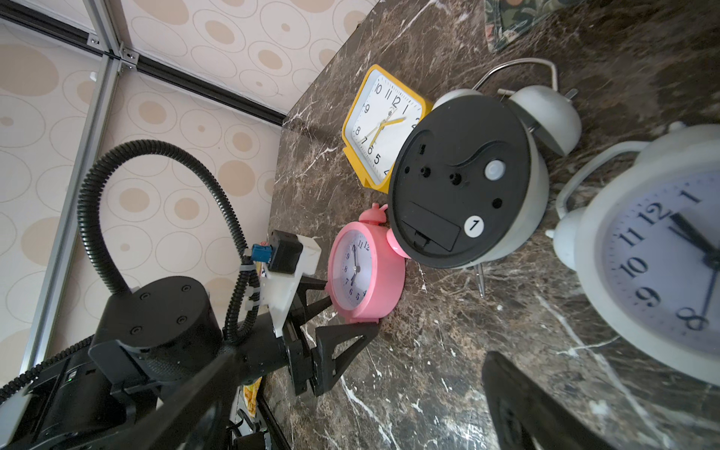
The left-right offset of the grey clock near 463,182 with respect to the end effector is 7.1 cm right.
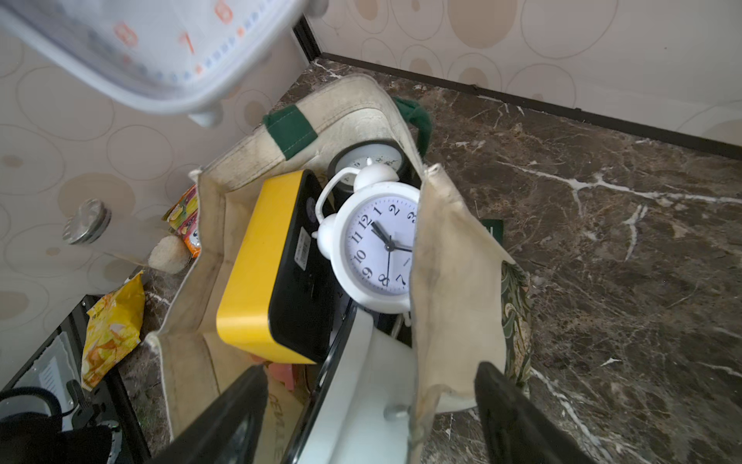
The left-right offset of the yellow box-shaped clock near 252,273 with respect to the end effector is 8.4 cm left.
